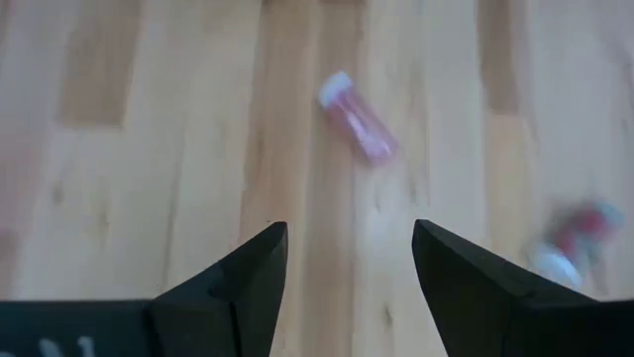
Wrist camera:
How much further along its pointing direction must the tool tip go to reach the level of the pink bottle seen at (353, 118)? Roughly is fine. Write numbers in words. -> Fourteen centimetres.
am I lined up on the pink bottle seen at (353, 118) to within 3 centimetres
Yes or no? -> Yes.
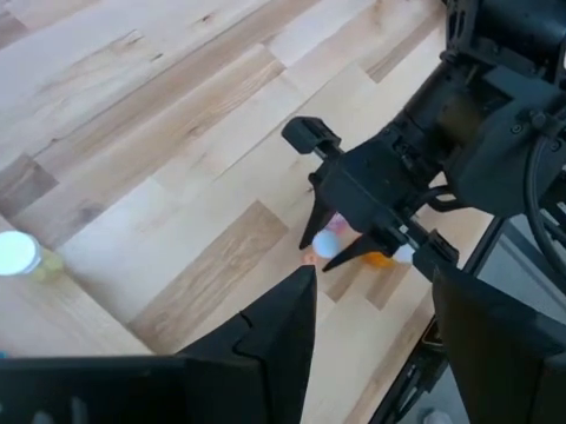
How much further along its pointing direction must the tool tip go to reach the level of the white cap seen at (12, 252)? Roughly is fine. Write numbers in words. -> Ten centimetres.
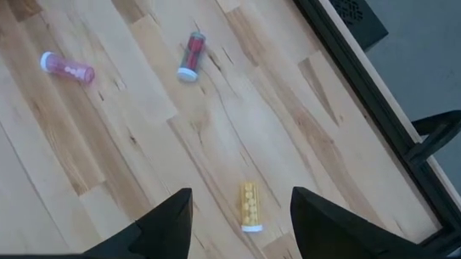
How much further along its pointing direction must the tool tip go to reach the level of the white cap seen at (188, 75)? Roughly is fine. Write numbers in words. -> Twenty-eight centimetres.
